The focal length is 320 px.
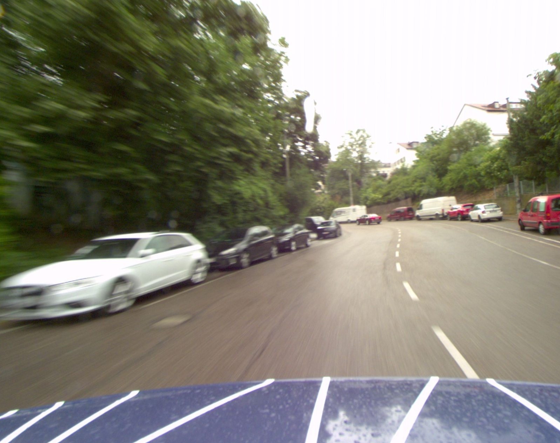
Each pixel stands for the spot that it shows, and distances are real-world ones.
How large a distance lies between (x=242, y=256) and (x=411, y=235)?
13.3 meters

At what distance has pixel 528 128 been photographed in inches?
773

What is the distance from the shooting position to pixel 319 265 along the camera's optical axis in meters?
11.4

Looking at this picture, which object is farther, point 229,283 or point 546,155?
point 546,155

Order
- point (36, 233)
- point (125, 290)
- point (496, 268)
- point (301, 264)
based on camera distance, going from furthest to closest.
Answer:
point (36, 233)
point (301, 264)
point (496, 268)
point (125, 290)

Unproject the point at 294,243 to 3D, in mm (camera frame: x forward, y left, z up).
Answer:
(16737, -902, -1172)

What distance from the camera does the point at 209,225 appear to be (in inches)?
727

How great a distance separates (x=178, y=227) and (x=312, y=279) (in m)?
12.1

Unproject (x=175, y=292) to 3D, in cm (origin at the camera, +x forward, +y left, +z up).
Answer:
(849, 250, -177)

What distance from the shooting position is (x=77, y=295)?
5693 millimetres

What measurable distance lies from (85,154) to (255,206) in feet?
37.0

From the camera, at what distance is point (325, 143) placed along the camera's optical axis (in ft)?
104

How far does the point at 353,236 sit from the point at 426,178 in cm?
2829

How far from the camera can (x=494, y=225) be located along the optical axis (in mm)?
20035

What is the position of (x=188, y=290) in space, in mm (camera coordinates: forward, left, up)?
(8657, 2241, -1755)

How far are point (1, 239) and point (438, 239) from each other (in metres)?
16.8

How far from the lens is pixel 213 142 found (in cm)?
1151

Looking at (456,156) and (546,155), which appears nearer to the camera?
(546,155)

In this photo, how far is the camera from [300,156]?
29.9 meters

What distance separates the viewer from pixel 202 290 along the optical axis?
27.9ft

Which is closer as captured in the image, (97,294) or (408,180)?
(97,294)

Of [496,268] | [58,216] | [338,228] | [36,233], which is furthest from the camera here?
[338,228]

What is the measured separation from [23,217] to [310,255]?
11.4 meters
